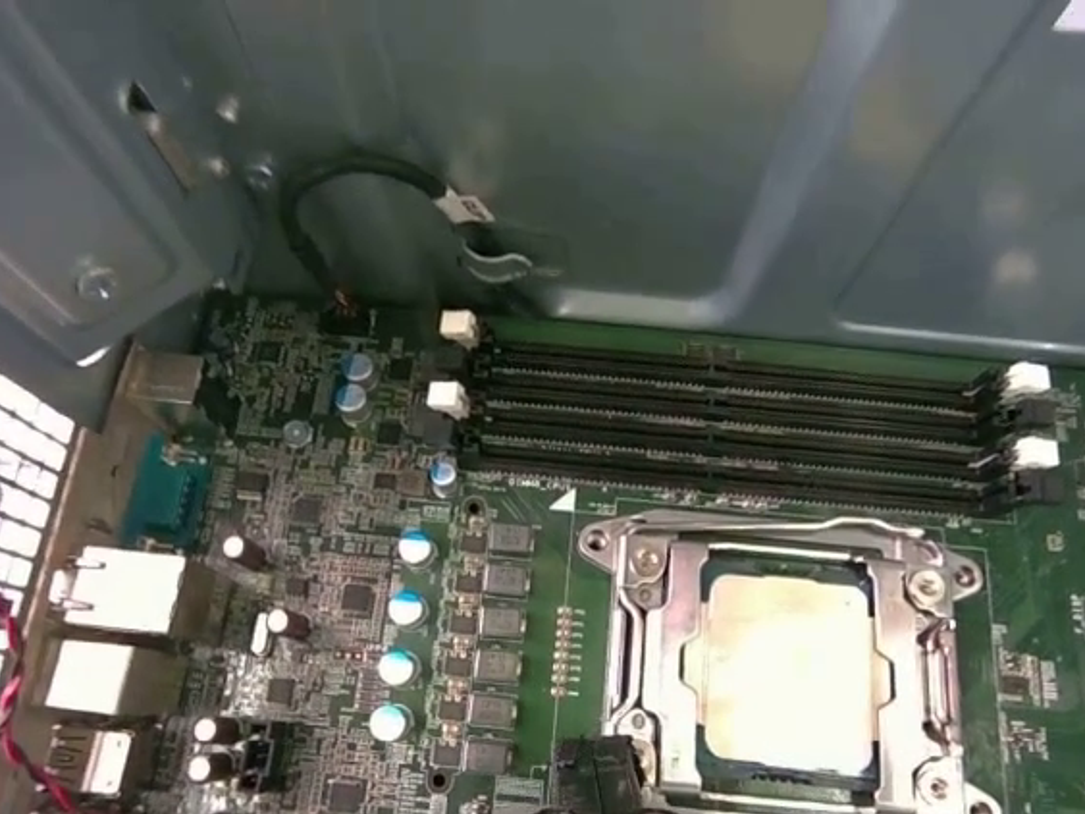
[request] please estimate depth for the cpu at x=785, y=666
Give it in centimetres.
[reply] 18 centimetres
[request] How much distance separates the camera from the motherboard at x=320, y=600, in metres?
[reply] 0.19 metres
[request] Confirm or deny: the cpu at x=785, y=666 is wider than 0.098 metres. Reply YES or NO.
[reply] NO
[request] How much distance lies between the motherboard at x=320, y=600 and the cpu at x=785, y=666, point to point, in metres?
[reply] 0.11 metres
